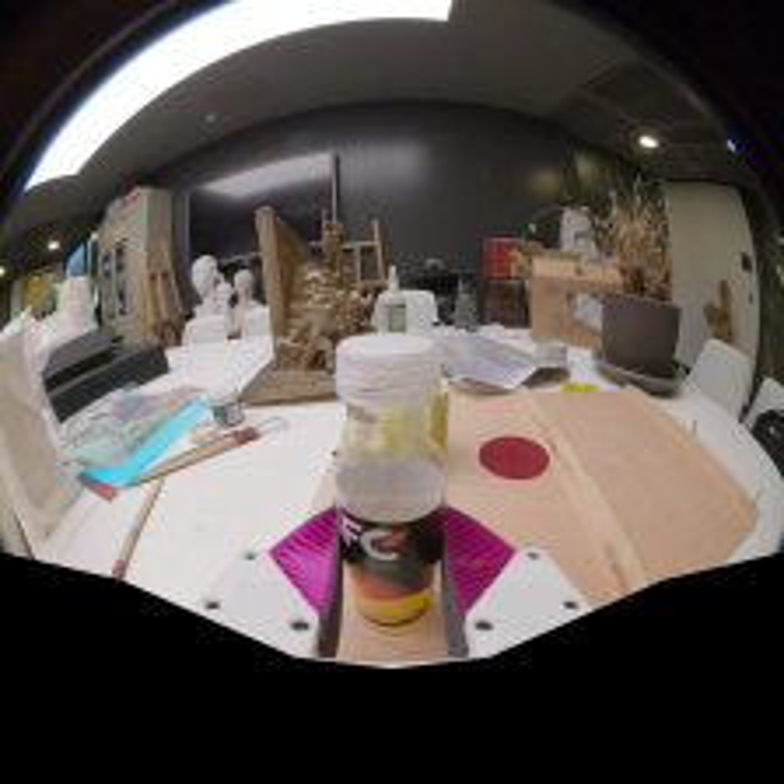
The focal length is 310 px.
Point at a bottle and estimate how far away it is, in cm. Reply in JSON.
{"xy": [390, 477], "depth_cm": 9.7}
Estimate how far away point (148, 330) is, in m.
1.982
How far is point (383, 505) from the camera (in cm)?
9.8
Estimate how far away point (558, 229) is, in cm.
213.5
